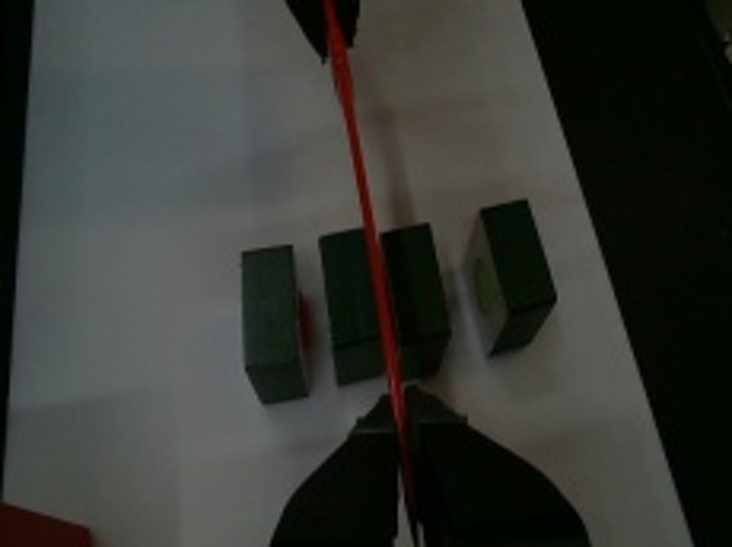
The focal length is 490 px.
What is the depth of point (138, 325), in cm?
20.5
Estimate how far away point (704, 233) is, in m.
0.219
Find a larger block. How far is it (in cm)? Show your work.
Pixel: (272, 329)
Endpoints: (242, 327), (299, 322)
Size in pixels = √((299 - 242)² + (327 - 322)²) = 57 px
True size ≈ 2.0 cm
Distance from the camera = focal length × true size / size in pixels = 490 × 2.0 / 57 = 17.2 cm
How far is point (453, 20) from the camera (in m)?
0.262
